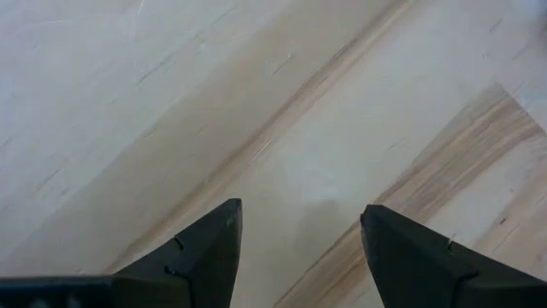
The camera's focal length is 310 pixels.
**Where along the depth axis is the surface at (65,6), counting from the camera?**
13.1 centimeters

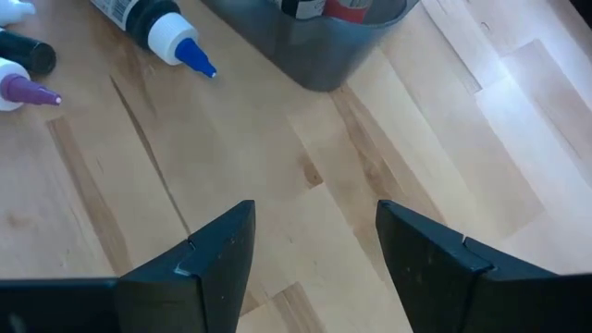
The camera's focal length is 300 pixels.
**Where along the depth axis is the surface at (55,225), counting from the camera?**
16.5 centimeters

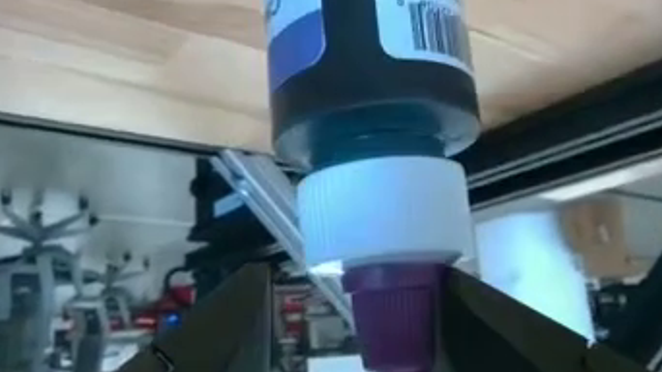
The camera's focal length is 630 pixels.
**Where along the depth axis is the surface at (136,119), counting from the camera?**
25.2 centimeters

